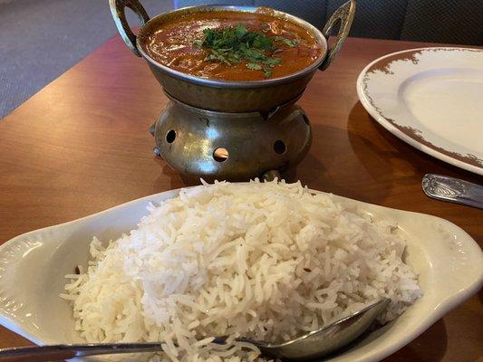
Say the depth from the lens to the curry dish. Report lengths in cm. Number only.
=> 52.2
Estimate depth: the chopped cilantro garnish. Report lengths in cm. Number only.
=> 52.3
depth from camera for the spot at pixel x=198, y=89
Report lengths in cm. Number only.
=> 48.2
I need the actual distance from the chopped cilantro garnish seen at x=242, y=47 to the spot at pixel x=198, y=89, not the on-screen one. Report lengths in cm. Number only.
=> 6.2
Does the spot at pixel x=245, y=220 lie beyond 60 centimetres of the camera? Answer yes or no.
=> no
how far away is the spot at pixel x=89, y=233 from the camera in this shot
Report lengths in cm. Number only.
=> 47.1
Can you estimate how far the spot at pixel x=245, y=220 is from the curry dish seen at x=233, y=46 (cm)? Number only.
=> 14.7
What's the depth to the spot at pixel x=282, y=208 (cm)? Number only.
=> 44.8
